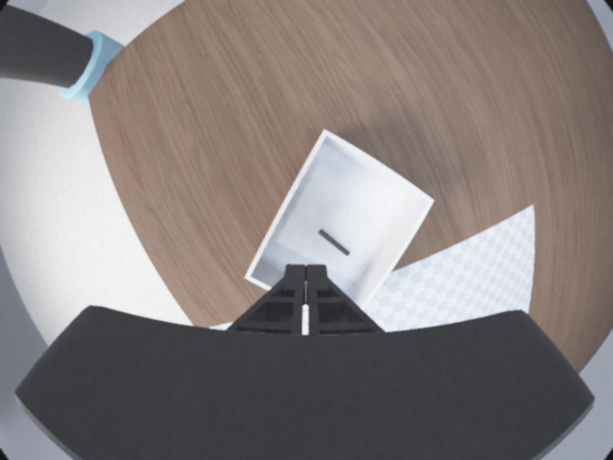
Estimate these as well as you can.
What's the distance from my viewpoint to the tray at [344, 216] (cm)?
I'd say 18.2cm.
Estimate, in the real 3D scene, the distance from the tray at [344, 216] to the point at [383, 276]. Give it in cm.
Roughly 5.6cm.
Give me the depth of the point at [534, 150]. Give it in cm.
Somewhere near 16.4cm.
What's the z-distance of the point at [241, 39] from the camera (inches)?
It's 5.9in away.
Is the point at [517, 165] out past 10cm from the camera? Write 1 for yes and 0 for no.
1
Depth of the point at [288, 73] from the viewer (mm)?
It's about 159mm away.
